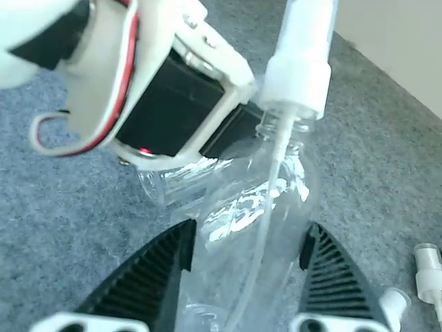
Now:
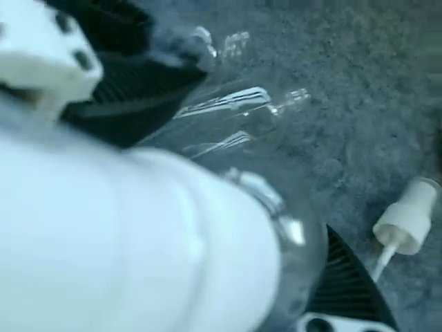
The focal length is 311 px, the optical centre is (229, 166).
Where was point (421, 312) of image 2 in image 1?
out of view
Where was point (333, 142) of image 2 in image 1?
hidden
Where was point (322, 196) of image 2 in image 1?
hidden
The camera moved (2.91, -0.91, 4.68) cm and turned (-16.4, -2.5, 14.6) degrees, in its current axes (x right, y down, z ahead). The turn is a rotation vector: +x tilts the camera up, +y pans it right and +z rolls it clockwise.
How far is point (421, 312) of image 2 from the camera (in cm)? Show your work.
In image 1: out of view, so can't triangulate
Depth by eye: about 15.8 cm
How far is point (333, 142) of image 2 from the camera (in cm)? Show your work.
In image 1: hidden, so can't triangulate
Depth by eye: about 19.1 cm
